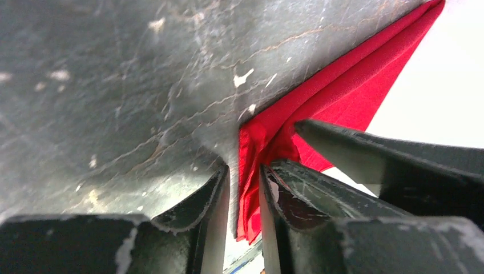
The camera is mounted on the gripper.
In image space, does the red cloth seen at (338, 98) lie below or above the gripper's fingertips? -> In the photo, the red cloth seen at (338, 98) is above the gripper's fingertips.
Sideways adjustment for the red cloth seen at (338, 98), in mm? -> 63 millimetres to the right to line up with the red cloth seen at (338, 98).
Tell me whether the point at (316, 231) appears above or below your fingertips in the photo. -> In the photo, the point at (316, 231) is below the fingertips.
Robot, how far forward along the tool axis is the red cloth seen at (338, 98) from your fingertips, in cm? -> Around 4.1 centimetres to go.
